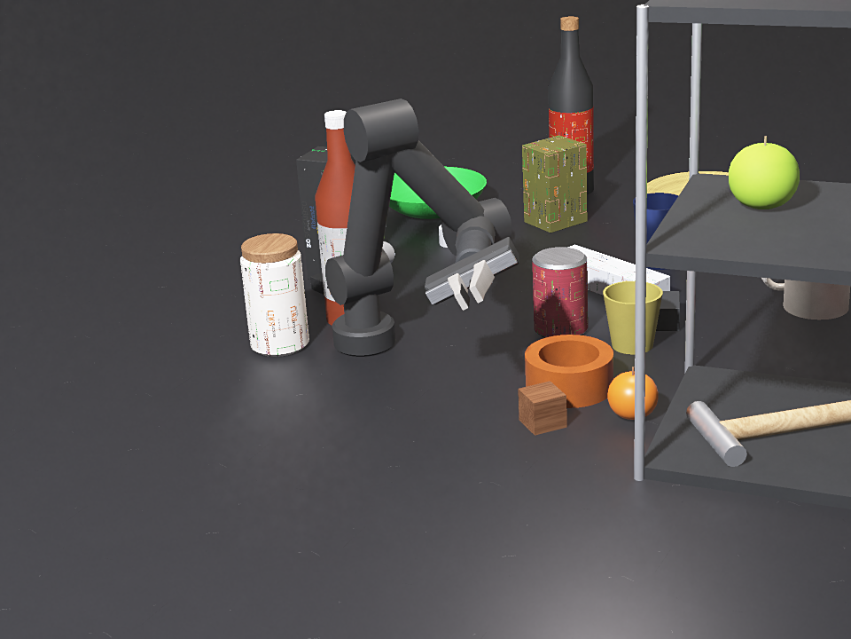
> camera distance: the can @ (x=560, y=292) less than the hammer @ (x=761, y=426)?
nope
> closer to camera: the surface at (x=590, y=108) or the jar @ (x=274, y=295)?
jar @ (x=274, y=295)
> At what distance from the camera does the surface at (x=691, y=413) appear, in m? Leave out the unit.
1.63
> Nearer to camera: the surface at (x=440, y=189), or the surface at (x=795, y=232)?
surface at (x=795, y=232)
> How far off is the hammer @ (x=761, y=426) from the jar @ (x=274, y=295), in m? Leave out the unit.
0.66
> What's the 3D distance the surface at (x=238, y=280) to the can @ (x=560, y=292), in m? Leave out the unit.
0.56
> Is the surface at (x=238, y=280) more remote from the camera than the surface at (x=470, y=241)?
yep
